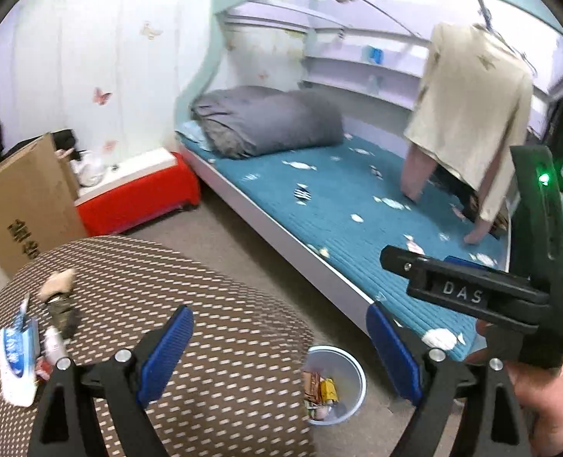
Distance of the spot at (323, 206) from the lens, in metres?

0.918 metres

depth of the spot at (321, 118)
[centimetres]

135.3 centimetres

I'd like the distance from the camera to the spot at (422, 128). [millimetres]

686 millimetres

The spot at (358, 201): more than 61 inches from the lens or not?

Nope

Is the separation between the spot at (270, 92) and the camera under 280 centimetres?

Yep

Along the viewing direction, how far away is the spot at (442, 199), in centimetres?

107.9 centimetres

